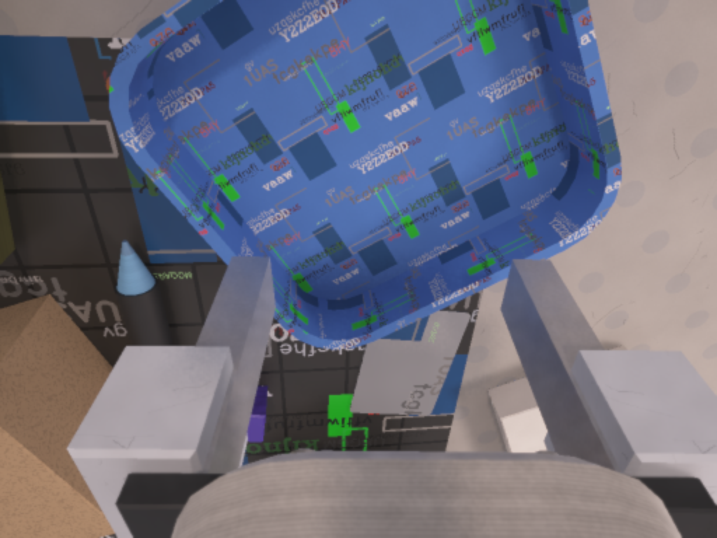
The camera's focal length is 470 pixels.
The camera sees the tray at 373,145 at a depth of 19.6 cm.
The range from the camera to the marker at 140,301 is 21.0 cm.
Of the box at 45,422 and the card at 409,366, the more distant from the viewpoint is the card.
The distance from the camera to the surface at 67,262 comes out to 21.5 cm.
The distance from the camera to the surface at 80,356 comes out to 23.1 cm.
